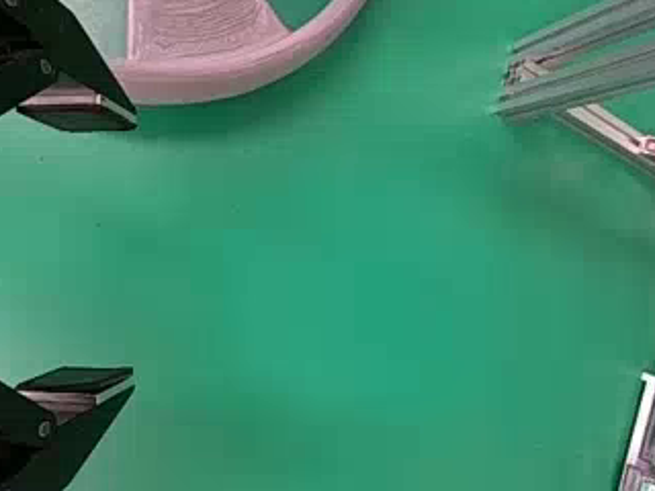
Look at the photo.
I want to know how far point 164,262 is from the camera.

Around 25.8 centimetres.

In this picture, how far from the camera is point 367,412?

Its depth is about 31.9 centimetres.

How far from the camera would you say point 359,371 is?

Approximately 31.4 centimetres.

